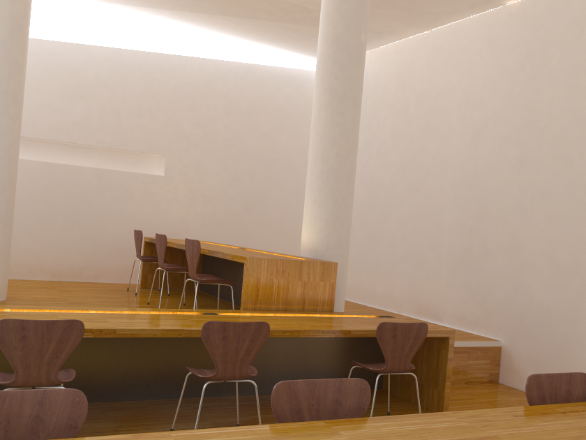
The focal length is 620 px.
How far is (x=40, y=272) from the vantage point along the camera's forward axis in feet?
23.7

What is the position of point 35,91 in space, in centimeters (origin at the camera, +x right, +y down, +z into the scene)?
(-297, -148, 716)

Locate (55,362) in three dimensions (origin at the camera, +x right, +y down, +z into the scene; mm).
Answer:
(-1111, 664, 2880)

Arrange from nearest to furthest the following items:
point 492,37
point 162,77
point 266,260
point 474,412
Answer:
point 474,412 → point 266,260 → point 492,37 → point 162,77

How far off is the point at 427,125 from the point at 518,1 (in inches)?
60.9

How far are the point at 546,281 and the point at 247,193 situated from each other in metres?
4.29

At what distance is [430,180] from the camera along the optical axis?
21.8 ft

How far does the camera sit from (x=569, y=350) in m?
4.91

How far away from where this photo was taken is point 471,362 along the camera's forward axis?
538 centimetres

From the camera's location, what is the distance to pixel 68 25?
24.3 feet

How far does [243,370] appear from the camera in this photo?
10.9 ft

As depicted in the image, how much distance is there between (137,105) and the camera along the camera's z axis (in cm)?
768

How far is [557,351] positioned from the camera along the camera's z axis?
5.01 meters

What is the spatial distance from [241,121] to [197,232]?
63.2 inches

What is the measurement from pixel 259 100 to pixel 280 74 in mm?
499

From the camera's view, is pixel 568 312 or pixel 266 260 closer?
pixel 266 260

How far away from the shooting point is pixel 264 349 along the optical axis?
4.45 meters

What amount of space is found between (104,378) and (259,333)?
4.16 ft

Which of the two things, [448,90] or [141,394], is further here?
[448,90]

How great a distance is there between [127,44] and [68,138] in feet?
4.66

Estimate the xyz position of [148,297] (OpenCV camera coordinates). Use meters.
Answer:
(-1.52, 0.81, 6.51)

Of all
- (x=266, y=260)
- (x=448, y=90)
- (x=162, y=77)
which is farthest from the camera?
(x=162, y=77)

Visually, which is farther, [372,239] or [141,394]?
[372,239]
